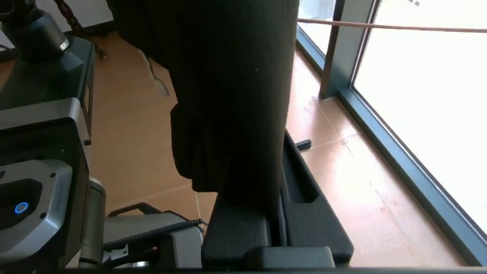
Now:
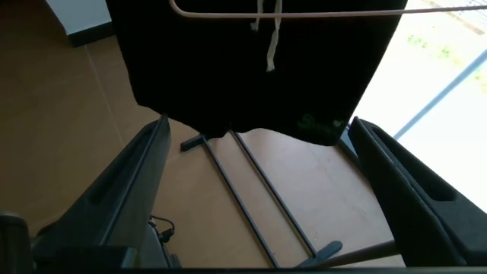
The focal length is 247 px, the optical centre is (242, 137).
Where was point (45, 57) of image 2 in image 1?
[142, 73]
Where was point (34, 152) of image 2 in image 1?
[119, 149]
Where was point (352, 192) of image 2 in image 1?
[423, 246]
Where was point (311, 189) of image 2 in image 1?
[371, 231]
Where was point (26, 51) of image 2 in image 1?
[129, 68]
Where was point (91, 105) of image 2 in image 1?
[169, 116]
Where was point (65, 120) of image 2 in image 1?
[146, 126]
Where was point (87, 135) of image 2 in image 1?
[161, 141]
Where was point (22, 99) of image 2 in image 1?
[119, 105]
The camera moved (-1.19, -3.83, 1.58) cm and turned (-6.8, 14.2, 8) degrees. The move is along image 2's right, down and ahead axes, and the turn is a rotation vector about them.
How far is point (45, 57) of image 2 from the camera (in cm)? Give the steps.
Match in image 1: (142, 73)
Lens distortion: small
Without the rotation = (142, 73) rotated by (6.8, -14.2, -8) degrees = (42, 50)
Parallax in y = 50 − 57 = -7 px, too small to triangulate
Depth by eye ≈ 148.7 cm
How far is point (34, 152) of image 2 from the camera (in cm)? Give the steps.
Match in image 1: (119, 149)
Lens distortion: small
Without the rotation = (119, 149) rotated by (6.8, -14.2, -8) degrees = (32, 144)
Parallax in y = 144 − 152 = -8 px, too small to triangulate
Depth by eye ≈ 115.7 cm
